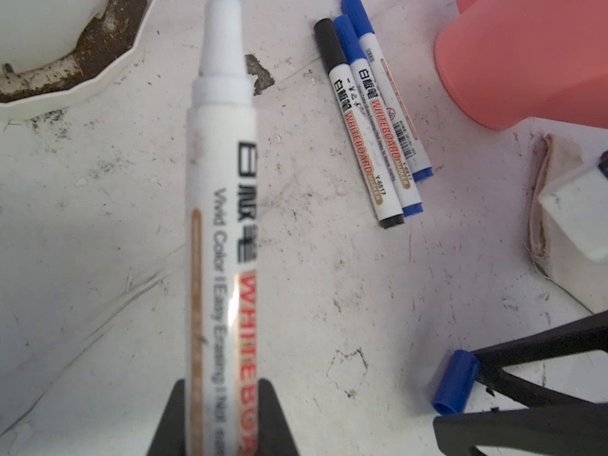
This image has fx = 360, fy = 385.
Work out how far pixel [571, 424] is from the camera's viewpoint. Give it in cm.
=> Estimated at 16 centimeters.
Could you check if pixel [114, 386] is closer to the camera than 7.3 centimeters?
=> No.
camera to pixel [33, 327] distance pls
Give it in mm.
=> The camera is 132 millimeters from pixel [33, 327].
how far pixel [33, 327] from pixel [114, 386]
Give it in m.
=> Around 0.04 meters.
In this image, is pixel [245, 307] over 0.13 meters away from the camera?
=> No.
